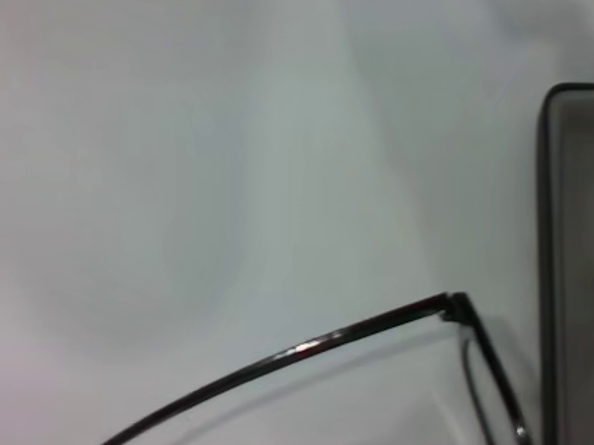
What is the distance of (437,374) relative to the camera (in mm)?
268

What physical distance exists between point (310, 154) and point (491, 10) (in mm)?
83

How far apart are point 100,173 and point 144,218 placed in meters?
0.022

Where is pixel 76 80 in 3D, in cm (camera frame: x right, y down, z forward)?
(-7.5, -4.8, 30.7)

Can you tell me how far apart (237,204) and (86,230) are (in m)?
0.049

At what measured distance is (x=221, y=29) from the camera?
310mm

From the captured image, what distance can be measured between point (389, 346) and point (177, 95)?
0.366 feet

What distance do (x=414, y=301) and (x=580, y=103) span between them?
0.085 meters

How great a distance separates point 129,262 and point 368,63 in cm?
10.4

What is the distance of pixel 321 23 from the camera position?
30.8 centimetres

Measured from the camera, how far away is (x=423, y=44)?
11.93 inches

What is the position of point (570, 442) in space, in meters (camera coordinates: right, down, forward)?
(0.080, 0.065, 0.254)

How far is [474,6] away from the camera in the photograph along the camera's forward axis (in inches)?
12.07

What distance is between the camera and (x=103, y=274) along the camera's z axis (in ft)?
0.932

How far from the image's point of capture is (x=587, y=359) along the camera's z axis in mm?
260

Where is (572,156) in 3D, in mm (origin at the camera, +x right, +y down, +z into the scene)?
(89, -21, 280)

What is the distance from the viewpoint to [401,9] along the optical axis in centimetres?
30.8

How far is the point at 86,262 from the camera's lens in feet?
0.938
